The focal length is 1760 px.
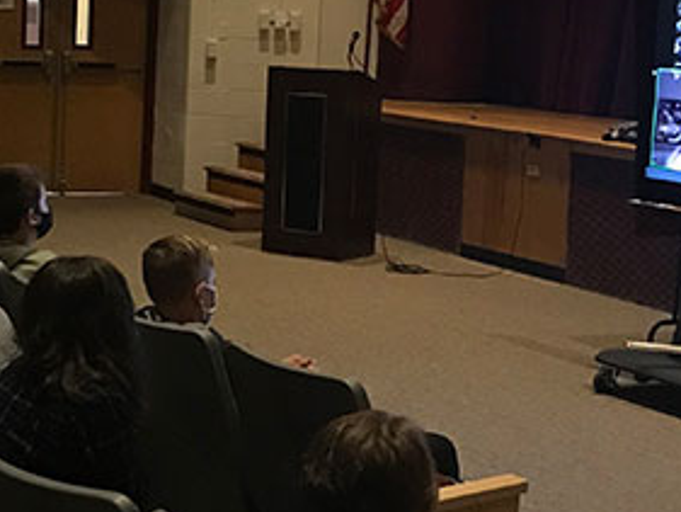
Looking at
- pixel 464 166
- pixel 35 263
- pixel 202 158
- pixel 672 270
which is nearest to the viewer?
pixel 35 263

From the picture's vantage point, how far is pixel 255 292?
905cm

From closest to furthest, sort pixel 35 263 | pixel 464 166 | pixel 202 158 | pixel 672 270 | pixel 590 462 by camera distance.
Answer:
pixel 35 263
pixel 590 462
pixel 672 270
pixel 464 166
pixel 202 158

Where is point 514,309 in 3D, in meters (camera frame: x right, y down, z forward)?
(0.88, 0.27, 8.94)

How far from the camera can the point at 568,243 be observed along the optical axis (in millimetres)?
9778

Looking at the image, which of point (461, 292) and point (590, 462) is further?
point (461, 292)

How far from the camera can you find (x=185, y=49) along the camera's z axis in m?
12.5

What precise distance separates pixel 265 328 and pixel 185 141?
185 inches

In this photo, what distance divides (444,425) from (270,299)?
2626 mm

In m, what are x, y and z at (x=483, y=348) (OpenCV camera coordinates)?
(0.64, 0.41, 7.89)

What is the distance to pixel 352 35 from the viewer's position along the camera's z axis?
12958mm

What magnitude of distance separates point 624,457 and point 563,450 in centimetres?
20

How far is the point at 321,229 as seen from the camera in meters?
10.3

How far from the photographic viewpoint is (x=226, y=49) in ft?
41.4

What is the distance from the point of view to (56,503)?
8.15ft

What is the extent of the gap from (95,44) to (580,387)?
253 inches

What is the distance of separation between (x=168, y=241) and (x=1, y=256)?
1.03m

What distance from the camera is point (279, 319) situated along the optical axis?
8353mm

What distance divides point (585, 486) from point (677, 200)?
6.50ft

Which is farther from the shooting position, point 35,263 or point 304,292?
point 304,292

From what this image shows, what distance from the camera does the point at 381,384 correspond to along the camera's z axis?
6994 mm

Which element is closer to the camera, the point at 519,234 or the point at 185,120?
the point at 519,234

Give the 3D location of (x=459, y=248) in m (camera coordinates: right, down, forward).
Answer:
(0.71, -0.04, 10.70)
